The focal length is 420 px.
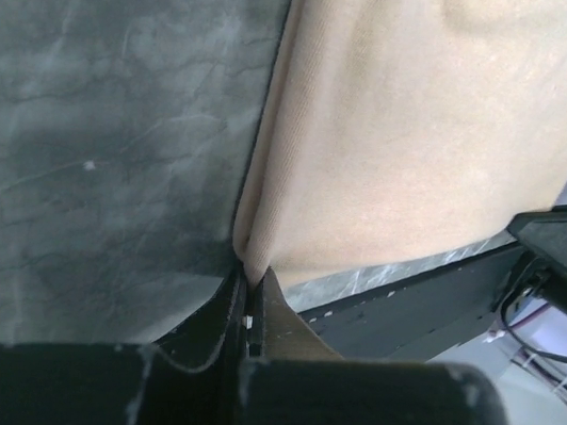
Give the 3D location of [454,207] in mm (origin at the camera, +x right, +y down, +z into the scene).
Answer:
(85, -2, 210)

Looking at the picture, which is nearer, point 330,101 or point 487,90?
point 330,101

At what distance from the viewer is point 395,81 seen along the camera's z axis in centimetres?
13.9

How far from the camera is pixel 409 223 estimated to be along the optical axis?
194 millimetres

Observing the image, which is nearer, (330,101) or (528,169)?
(330,101)

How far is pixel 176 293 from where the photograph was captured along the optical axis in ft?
0.457

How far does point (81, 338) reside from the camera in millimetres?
125

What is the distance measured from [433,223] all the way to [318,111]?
0.366 feet

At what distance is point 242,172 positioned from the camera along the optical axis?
0.128m

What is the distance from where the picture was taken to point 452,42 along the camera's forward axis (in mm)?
143

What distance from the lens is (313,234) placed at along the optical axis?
158 mm

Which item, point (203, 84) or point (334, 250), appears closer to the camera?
point (203, 84)

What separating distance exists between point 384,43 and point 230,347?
0.323ft

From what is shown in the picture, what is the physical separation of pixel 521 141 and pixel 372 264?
10.0cm

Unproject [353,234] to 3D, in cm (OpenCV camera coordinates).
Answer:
(2.9, 0.9, 17.2)

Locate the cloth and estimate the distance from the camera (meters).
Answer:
(412, 129), 0.158 meters

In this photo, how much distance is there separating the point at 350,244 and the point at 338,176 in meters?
0.038

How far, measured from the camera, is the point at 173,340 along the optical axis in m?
0.080
